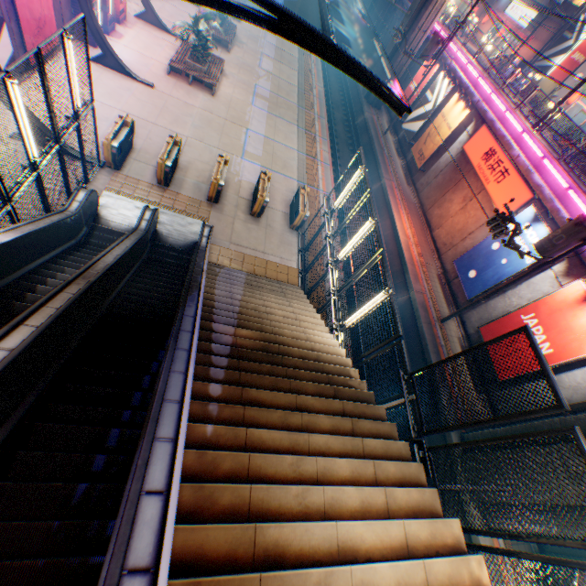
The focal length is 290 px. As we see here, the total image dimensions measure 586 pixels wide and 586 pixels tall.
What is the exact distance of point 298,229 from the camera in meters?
14.4

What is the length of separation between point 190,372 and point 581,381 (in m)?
13.9

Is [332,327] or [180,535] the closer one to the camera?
[180,535]

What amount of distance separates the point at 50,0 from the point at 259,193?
12.0 metres

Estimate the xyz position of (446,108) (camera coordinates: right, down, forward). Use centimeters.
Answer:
(1056, -1270, 2017)

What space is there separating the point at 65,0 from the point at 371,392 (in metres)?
21.2

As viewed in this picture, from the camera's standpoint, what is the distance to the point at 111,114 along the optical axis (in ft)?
43.5

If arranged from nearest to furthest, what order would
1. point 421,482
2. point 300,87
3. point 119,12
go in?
1. point 421,482
2. point 119,12
3. point 300,87

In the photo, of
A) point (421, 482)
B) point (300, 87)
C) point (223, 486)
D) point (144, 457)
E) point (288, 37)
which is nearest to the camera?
point (144, 457)

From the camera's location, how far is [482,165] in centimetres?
1688

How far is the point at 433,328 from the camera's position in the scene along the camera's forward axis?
1501cm

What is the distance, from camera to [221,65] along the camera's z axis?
62.0 feet

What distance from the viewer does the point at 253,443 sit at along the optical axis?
4.27 metres

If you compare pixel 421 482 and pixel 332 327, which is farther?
pixel 332 327

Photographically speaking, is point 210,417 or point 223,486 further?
point 210,417

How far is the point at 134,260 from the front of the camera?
27.7ft

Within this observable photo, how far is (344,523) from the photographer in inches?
141

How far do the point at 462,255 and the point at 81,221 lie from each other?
684 inches

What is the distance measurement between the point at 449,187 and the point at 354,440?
19.3 meters

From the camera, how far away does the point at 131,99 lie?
14.4 meters

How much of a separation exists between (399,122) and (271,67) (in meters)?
11.6

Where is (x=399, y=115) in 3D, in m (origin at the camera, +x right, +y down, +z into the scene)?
(3.57, -5.92, 9.80)

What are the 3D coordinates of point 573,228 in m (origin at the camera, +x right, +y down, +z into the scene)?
(9.44, -2.17, 9.86)
